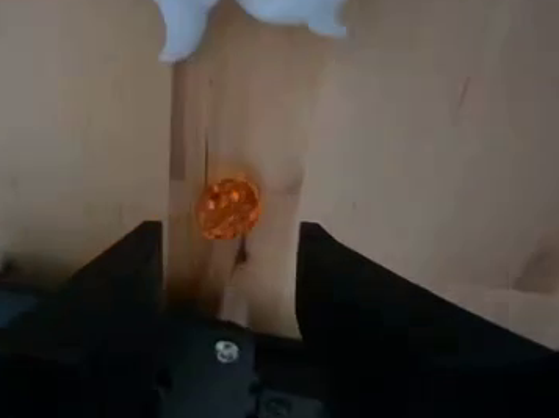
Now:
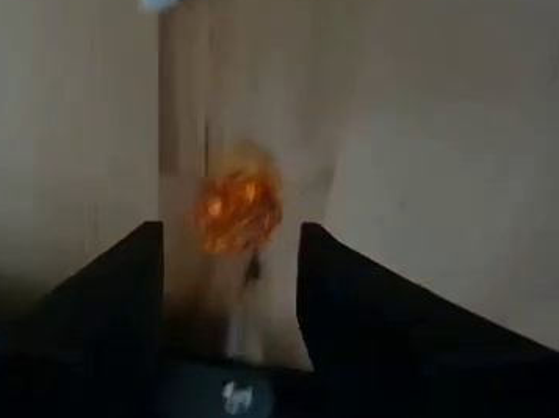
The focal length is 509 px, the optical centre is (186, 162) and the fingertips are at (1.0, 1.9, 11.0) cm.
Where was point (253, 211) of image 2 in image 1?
[240, 208]
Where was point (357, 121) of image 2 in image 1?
[318, 146]
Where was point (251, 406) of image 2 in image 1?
[238, 357]
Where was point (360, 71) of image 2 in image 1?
[319, 110]
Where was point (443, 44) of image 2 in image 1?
[377, 94]
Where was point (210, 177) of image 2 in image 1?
[209, 182]
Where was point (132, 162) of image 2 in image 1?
[148, 170]
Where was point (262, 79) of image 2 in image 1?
[248, 113]
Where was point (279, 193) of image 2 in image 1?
[260, 195]
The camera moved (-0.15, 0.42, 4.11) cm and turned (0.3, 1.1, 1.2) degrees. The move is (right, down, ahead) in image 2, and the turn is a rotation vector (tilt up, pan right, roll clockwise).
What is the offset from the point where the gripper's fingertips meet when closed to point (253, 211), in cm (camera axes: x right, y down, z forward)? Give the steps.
Match in image 1: (240, 208)
Lens distortion: small
Without the rotation = (240, 208) rotated by (-0.3, -1.1, -1.2) degrees = (231, 210)
Parallax in x = 231 - 253 = -22 px
Pixels from centre = 231 - 186 = 45 px
Depth = (focal length * move right - pixels from centre * move ahead) / parallax = (509 * (-0.15) - 45 * 4.11) / (-22) = (-76.35 - 184.95) / (-22) = -261.3 / (-22) = 11.9 cm
Right of the camera = (x - centre x) * depth / focal length = (253 - 186) * 11.9 / 509 = 1.6 cm
Down from the camera = (y - centre y) * depth / focal length = (211 - 162) * 11.9 / 509 = 1.1 cm
Offset = (right, down, depth) - fingertips = (1.6, 1.1, 11.9) - (1.0, 1.9, 11.0) = (0.6, -0.8, 0.9) cm
If I closed now, would that point be between the fingertips? maybe
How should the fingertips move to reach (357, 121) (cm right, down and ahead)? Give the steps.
Match in image 1: (318, 146)
Lens distortion: small
Without the rotation = (318, 146) rotated by (-0.3, -1.1, -1.2) degrees = (307, 146)
Parallax in x = 307 - 357 = -50 px
Pixels from centre = 307 - 186 = 121 px
Depth = (focal length * move right - pixels from centre * move ahead) / parallax = (509 * (-0.15) - 121 * 4.11) / (-50) = (-76.35 - 497.31) / (-50) = -573.66 / (-50) = 11.5 cm
Right of the camera = (x - centre x) * depth / focal length = (357 - 186) * 11.5 / 509 = 3.9 cm
Down from the camera = (y - centre y) * depth / focal length = (121 - 162) * 11.5 / 509 = -0.9 cm
Offset = (right, down, depth) - fingertips = (3.9, -0.9, 11.5) - (1.0, 1.9, 11.0) = (2.9, -2.8, 0.5) cm
If I closed now, would that point be between the fingertips? no
